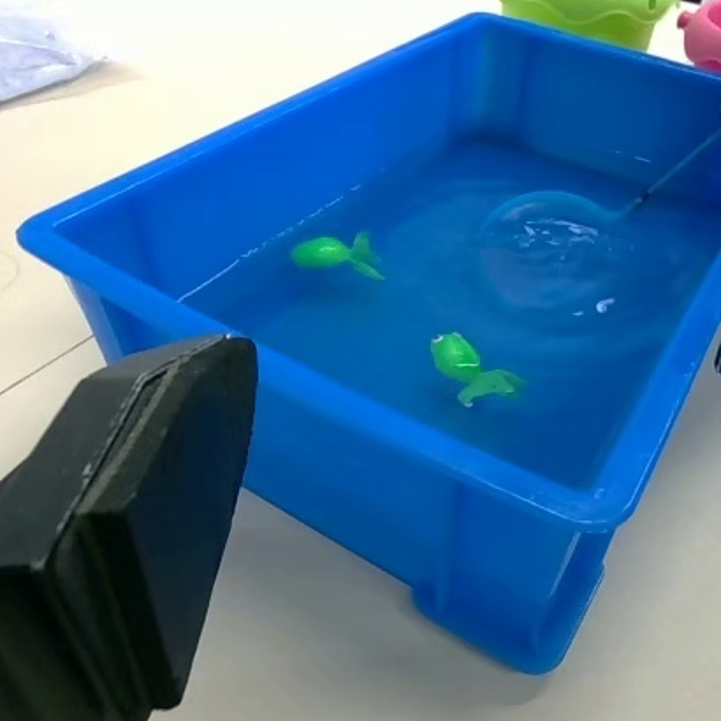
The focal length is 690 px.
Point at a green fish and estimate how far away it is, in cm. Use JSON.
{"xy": [320, 254], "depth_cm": 28.7}
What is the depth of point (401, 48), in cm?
32.1
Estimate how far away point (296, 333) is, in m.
0.269
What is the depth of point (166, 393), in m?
0.070
